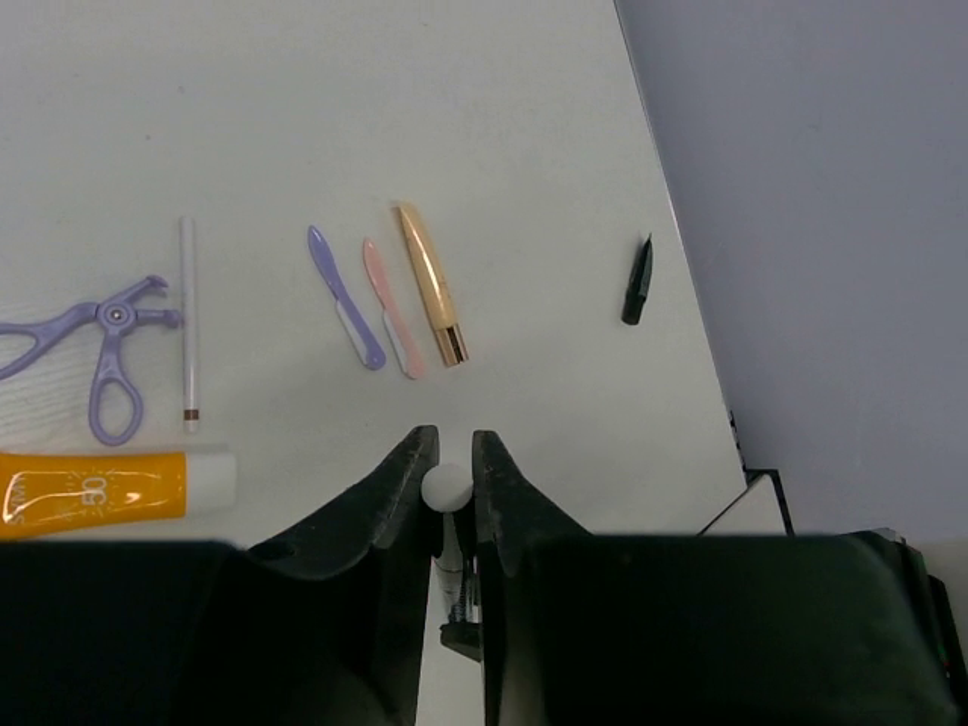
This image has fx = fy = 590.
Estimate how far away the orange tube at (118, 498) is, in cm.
30.4
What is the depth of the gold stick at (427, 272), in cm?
43.0
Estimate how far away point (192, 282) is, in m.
0.341
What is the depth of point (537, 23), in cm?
55.4
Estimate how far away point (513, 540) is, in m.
0.078
